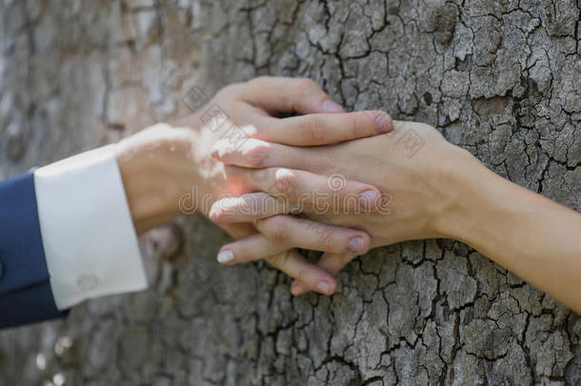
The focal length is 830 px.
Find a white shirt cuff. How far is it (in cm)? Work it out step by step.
Location: (88, 229)
Endpoints: (76, 156), (99, 295)
Size in the image = √((99 - 76)² + (295 - 156)²) = 141 px
Physical size ≈ 9.5 cm
Distance from the camera = focal length × physical size / size in the image = 830 × 9.5 / 141 = 55.9 cm
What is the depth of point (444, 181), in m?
0.487
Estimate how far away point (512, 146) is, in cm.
50.3
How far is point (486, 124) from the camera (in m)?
0.510
